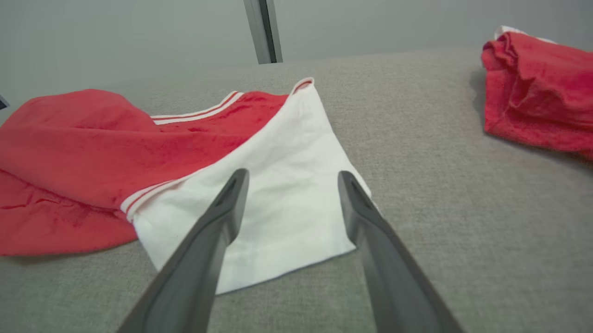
[request] I want to know how far the spot at column 514, row 173 is from the camera. [cm]
[reply] 14
[request] how much behind the spot at column 459, row 271 is the spot at column 319, row 177
[cm]
[reply] 4
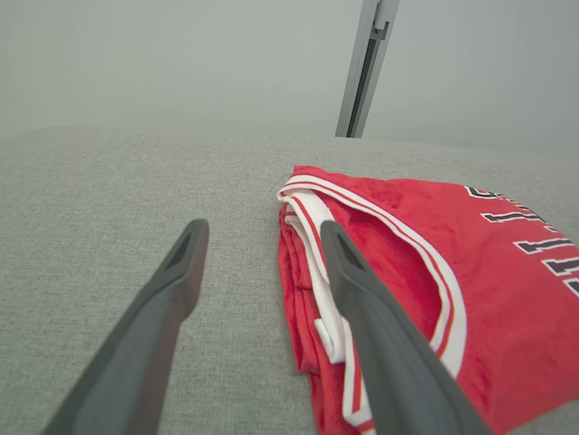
[request] I want to know how far the spot at column 521, row 121 is from the camera. [cm]
[reply] 77
[request] how much behind the spot at column 467, row 235 is the spot at column 213, row 107
[cm]
[reply] 48
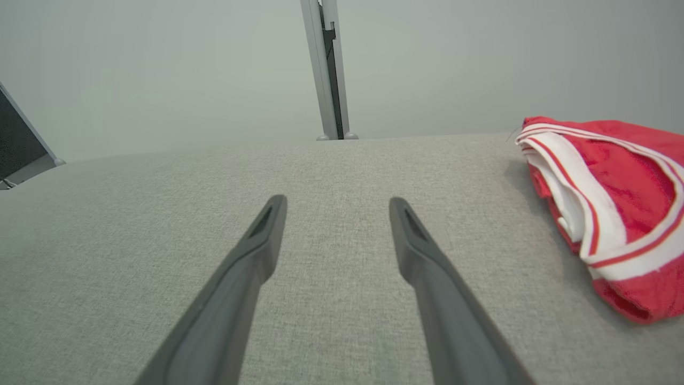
[request] I want to know how far the spot at column 250, row 280 is from the camera. [cm]
[reply] 7
[request] how much behind the spot at column 577, row 206 is the spot at column 468, row 83
[cm]
[reply] 42
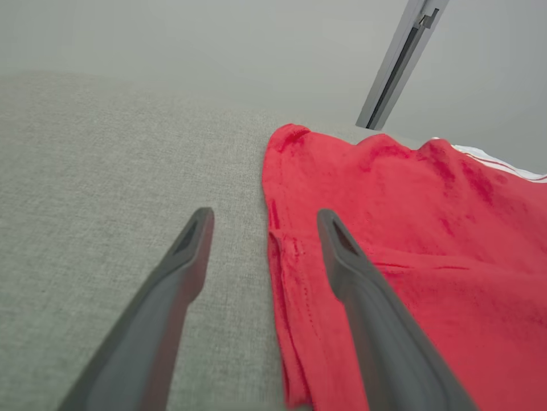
[request] I want to know how far the spot at column 471, row 372 is from the camera. [cm]
[reply] 13
